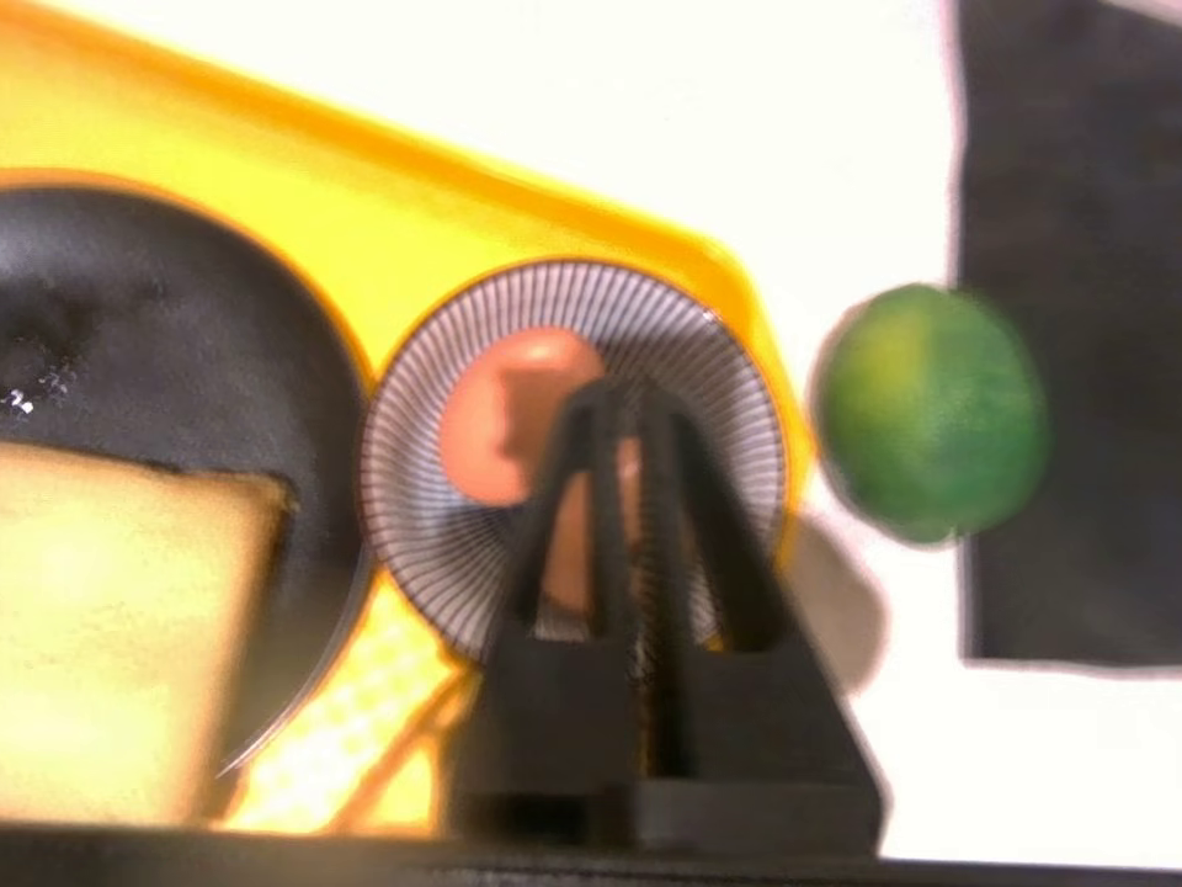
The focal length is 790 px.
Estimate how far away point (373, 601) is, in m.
0.252
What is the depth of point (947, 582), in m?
0.299
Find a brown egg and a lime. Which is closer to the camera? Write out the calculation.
Brown egg: pixel (521, 380), depth ~ 21.7 cm
Lime: pixel (931, 420), depth ~ 24.6 cm
Depths: 21.7 < 24.6
Answer: brown egg
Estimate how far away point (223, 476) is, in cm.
24.4
